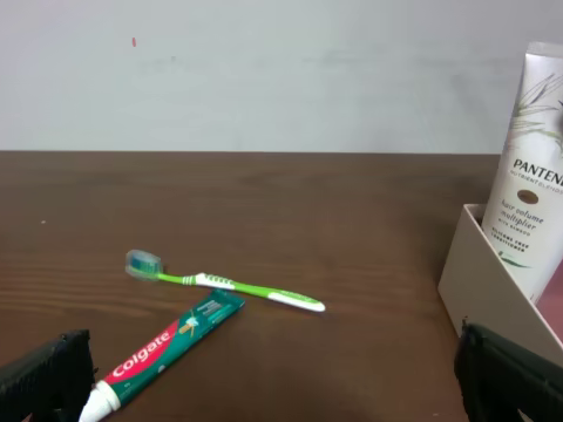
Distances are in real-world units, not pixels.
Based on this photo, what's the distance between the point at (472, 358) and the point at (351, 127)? 544 mm or so.
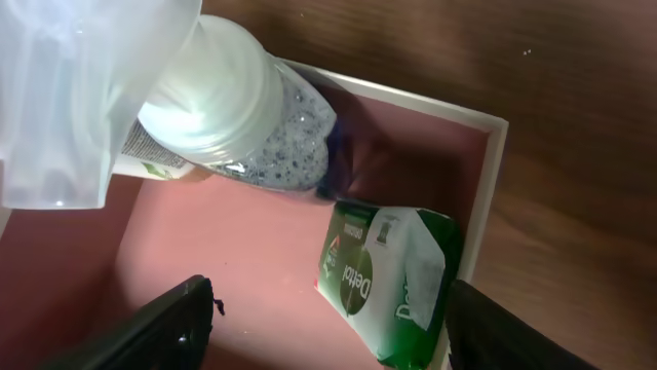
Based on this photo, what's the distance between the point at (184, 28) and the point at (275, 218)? 154 mm or so.
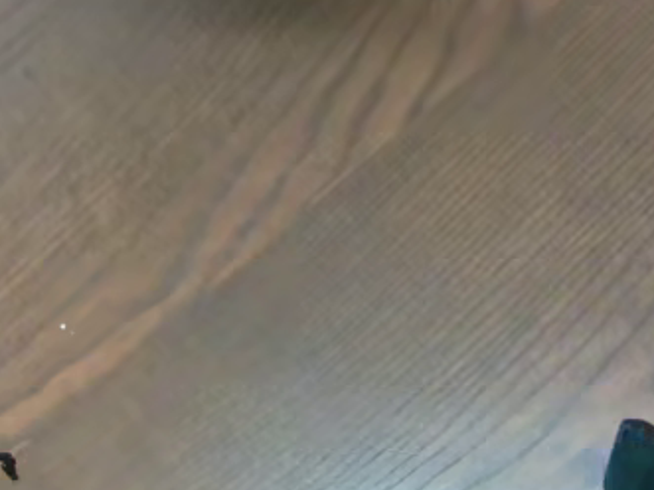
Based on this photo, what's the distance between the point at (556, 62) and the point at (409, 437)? 207 mm or so.
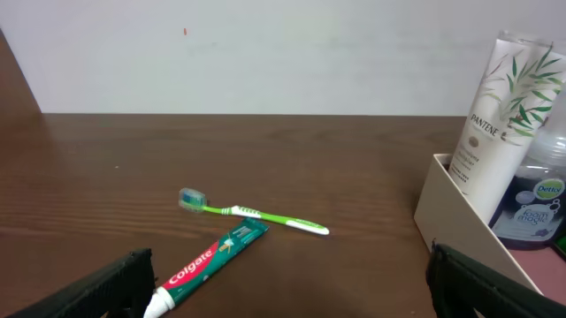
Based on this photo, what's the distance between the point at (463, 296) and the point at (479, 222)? 175 mm or so.
